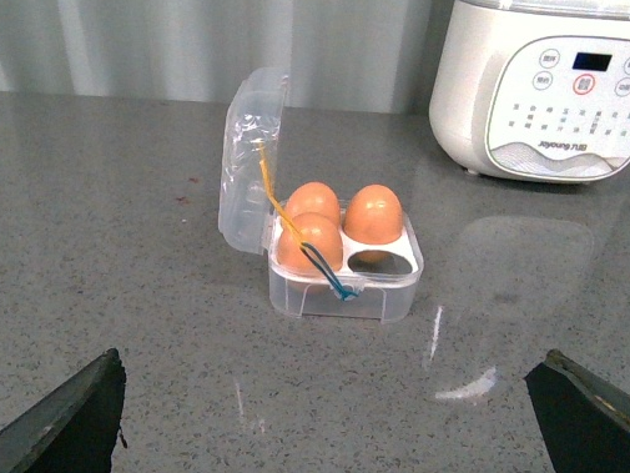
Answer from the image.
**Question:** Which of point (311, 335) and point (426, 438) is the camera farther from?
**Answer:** Point (311, 335).

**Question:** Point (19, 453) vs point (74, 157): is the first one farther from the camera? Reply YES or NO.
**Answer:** NO.

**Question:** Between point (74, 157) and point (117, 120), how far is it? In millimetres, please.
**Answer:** 142 mm.

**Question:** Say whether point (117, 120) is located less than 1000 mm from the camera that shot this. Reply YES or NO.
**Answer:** YES.

